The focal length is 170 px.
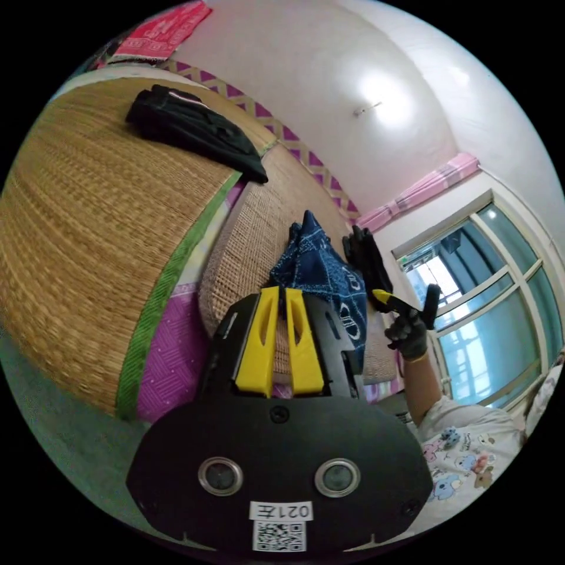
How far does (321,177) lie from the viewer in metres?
1.85

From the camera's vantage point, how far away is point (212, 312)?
173 mm

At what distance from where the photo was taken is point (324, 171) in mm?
1785

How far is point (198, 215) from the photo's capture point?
209mm

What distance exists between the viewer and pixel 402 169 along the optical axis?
1480 millimetres

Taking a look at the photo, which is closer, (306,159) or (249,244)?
(249,244)

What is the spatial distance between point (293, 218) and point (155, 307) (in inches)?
19.19

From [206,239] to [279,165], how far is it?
80.9 cm

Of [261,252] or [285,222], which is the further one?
[285,222]

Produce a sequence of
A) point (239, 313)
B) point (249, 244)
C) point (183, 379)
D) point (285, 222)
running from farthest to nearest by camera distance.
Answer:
point (285, 222), point (249, 244), point (183, 379), point (239, 313)

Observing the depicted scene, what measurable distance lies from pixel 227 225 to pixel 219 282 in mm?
118

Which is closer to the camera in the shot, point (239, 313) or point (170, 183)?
point (239, 313)

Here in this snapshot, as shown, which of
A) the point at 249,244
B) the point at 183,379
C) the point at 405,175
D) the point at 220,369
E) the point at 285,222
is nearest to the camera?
the point at 220,369

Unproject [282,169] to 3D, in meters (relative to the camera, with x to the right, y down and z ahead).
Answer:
(-0.006, -0.645, 0.777)

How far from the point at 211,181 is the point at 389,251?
6.828ft

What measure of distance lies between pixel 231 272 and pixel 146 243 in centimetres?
11.8

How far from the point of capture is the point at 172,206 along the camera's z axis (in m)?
0.18

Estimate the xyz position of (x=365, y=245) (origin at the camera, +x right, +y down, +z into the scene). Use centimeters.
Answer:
(40.3, -21.0, 74.9)

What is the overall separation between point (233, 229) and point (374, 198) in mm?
2423

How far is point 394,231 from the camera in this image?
1808 mm

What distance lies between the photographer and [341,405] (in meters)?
0.05

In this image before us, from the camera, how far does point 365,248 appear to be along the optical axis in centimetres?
75.2

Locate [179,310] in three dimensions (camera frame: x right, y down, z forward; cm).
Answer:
(-11.6, 2.5, 16.3)
